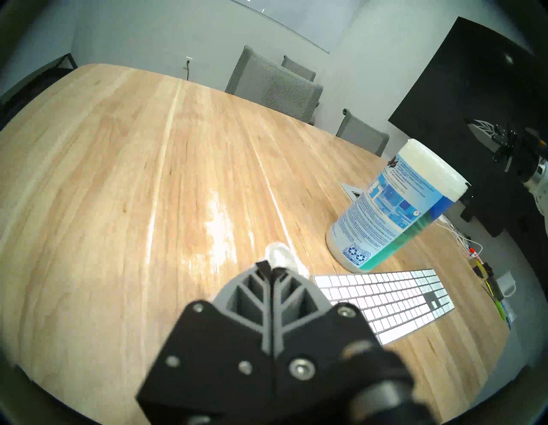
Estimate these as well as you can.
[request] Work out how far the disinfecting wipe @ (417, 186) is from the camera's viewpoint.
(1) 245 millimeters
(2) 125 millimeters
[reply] (1) 245 millimeters
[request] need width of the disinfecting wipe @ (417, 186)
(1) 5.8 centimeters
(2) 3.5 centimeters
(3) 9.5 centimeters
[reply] (3) 9.5 centimeters
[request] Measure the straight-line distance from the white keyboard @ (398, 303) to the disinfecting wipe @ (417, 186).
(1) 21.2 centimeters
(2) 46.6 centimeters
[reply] (1) 21.2 centimeters
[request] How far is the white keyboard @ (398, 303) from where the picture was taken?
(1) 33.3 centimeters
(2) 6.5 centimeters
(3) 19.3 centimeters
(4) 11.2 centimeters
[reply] (1) 33.3 centimeters
